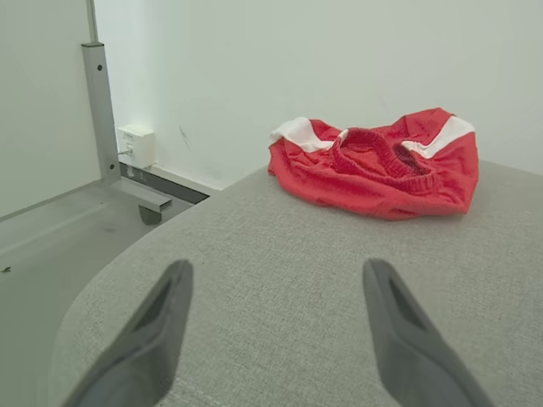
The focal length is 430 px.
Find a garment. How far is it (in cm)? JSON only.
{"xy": [363, 178], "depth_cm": 36.5}
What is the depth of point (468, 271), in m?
0.316
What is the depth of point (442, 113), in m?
0.439
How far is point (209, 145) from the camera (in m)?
1.007
